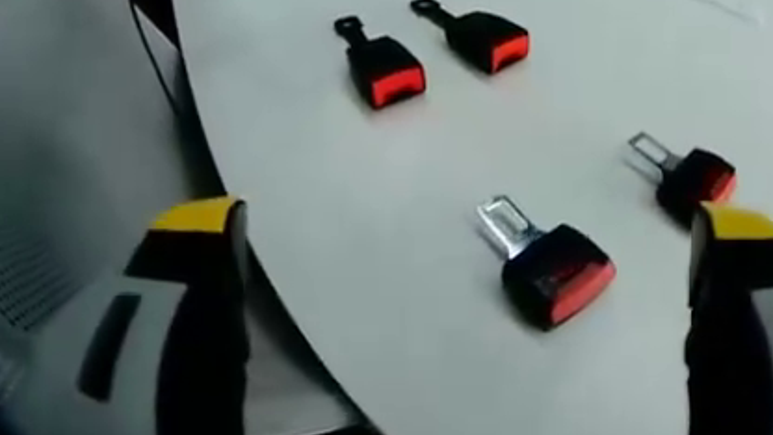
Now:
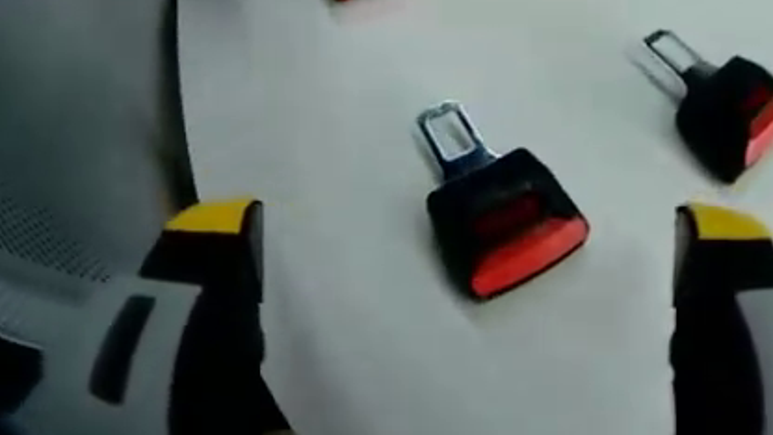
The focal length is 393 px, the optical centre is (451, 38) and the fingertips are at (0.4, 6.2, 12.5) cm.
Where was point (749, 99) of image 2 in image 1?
[707, 176]
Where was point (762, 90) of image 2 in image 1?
[716, 169]
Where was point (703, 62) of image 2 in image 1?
[672, 155]
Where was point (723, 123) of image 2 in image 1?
[691, 195]
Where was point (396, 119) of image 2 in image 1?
[452, 211]
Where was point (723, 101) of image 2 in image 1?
[689, 180]
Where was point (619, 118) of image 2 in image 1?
[617, 199]
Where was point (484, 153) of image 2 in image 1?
[535, 229]
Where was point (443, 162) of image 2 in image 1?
[501, 239]
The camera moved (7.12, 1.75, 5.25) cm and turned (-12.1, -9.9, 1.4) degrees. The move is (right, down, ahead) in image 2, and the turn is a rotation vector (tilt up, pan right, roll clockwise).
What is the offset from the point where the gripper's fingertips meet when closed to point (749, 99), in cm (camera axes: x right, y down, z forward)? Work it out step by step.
Same point in image 1: (707, 176)
Lens distortion: too large to triangulate
Estimated depth ≈ 13.2 cm
Right of the camera ≈ 12.9 cm
Down from the camera ≈ 2.6 cm
Offset = (right, down, depth) − fingertips = (12.9, 2.6, 13.2) − (0.4, 6.2, 12.5) = (12.5, -3.6, 0.7) cm
Between the fingers? no
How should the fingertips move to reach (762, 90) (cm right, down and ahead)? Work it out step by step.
Same point in image 1: (716, 169)
Lens distortion: too large to triangulate
Estimated depth ≈ 13.2 cm
Right of the camera ≈ 13.7 cm
Down from the camera ≈ 2.3 cm
Offset = (right, down, depth) − fingertips = (13.7, 2.3, 13.2) − (0.4, 6.2, 12.5) = (13.3, -3.9, 0.7) cm
Between the fingers? no
